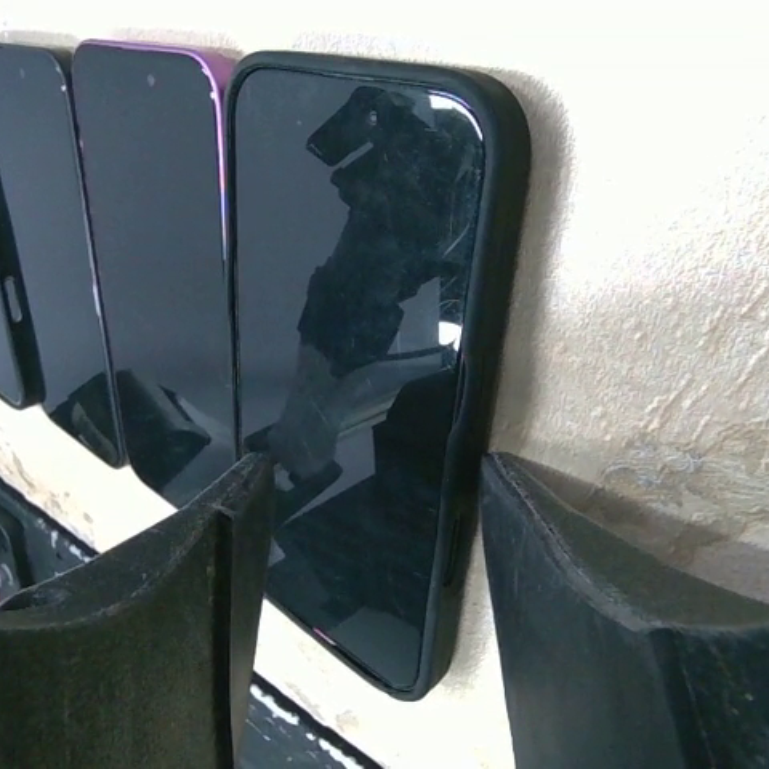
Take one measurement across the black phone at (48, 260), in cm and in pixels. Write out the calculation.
True size: about 14.2 cm
Opposite edges: (18, 45), (74, 437)
Apparent size = sqrt((74 - 18)^2 + (437 - 45)^2) = 396 px
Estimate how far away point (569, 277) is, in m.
0.13
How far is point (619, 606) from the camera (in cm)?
7.0
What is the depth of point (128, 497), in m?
0.28
